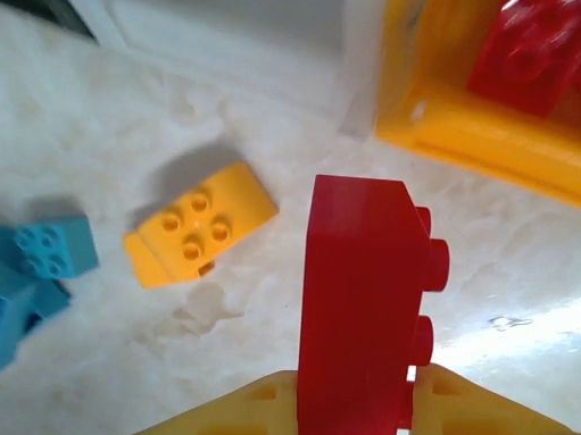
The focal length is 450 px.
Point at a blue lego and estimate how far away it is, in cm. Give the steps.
Location: (56, 245)
Edges: (48, 219), (63, 278)
Size in pixels = √((63 − 48)² + (278 − 219)²) = 61 px
Physical size ≈ 3.3 cm
Distance from the camera = focal length × physical size / size in pixels = 450 × 3.3 / 61 = 24.3 cm
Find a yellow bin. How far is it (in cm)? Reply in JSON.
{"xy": [564, 157], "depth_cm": 14.2}
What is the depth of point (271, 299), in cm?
24.0
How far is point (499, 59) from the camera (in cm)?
15.6
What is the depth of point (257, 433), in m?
0.070
